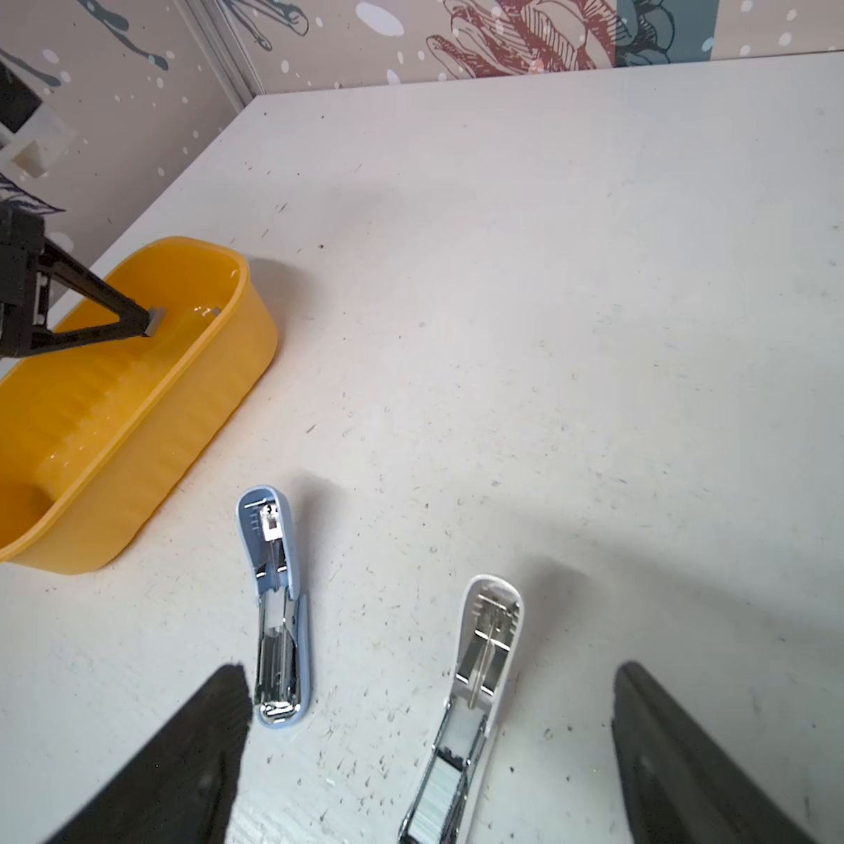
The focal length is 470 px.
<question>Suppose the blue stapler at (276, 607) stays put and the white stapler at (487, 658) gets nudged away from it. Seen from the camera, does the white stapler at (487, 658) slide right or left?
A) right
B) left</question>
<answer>A)</answer>
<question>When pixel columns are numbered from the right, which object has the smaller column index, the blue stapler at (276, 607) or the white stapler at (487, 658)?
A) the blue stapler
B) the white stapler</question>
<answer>B)</answer>
